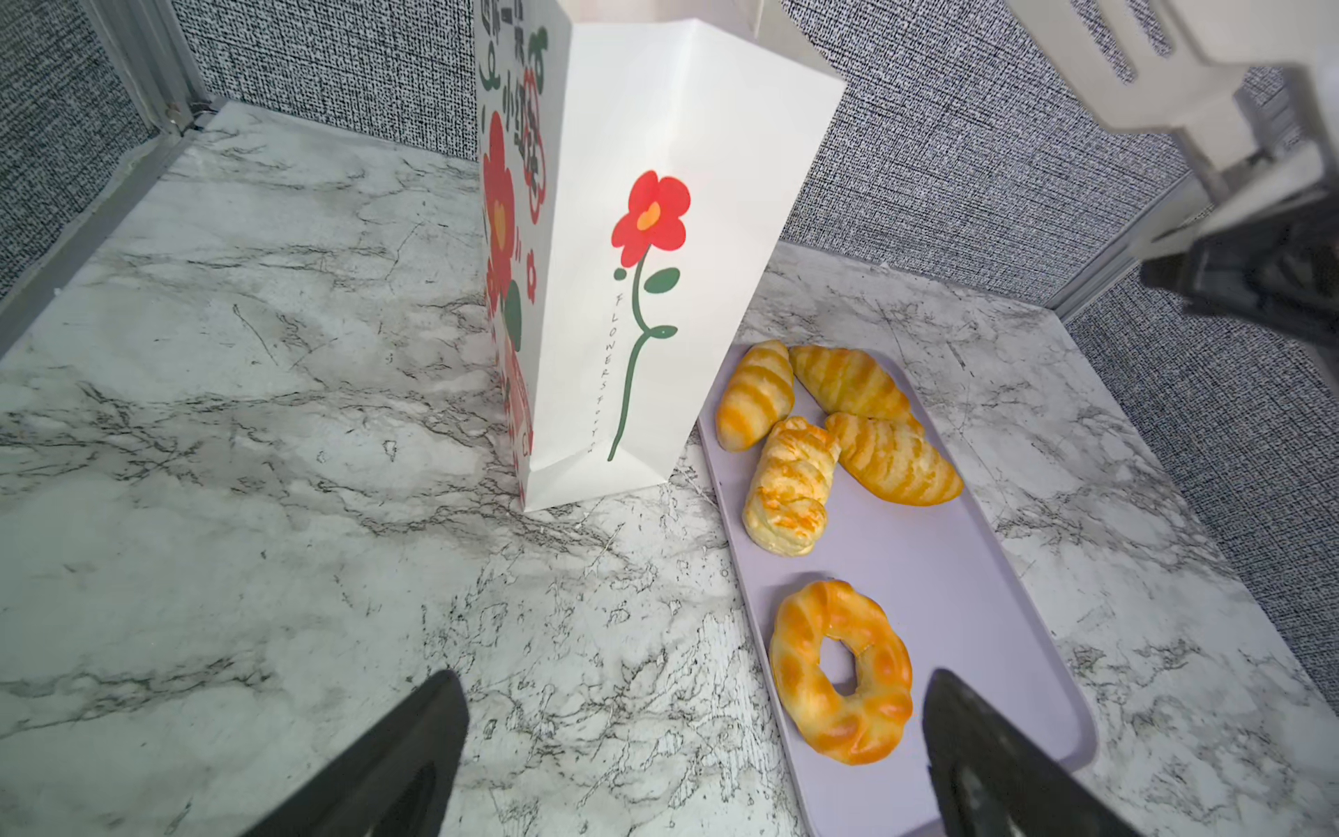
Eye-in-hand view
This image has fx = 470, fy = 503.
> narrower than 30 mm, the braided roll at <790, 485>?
No
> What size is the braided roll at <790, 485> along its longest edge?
102 mm
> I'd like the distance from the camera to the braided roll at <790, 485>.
352 mm
